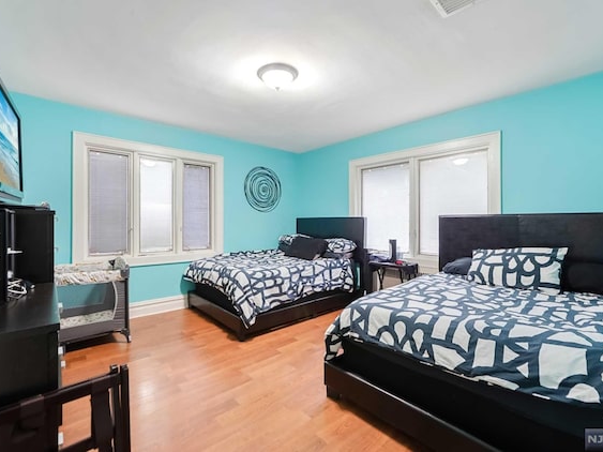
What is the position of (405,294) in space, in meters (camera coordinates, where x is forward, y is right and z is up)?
(2.05, 0.74, -0.49)

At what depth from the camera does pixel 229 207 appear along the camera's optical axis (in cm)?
431

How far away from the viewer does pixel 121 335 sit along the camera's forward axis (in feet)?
9.57

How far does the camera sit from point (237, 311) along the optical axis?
283cm

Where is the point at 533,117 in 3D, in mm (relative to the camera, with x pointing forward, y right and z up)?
(2822, 2250, 1055)

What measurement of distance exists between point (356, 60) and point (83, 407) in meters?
3.13

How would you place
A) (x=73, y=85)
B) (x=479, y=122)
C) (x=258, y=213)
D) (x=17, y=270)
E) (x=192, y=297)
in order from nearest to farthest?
(x=17, y=270)
(x=73, y=85)
(x=479, y=122)
(x=192, y=297)
(x=258, y=213)

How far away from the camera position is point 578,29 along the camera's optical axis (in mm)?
1945

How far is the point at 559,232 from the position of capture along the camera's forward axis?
2.61m

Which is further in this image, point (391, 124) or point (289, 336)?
point (391, 124)

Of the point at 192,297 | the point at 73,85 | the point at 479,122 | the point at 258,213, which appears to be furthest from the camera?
the point at 258,213

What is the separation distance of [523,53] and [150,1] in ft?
8.62

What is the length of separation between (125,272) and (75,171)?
4.28ft

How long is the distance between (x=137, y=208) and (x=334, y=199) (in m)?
2.86

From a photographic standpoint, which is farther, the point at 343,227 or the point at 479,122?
the point at 343,227

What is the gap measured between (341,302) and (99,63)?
357 centimetres

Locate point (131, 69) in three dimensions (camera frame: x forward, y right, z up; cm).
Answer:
(231, -142, 131)

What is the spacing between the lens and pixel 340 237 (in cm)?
440

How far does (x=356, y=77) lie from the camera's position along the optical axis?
253 centimetres

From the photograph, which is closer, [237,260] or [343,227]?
[237,260]

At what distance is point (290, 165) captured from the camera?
5180 mm

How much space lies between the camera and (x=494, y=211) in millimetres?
3054

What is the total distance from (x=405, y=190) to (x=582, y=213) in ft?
5.76
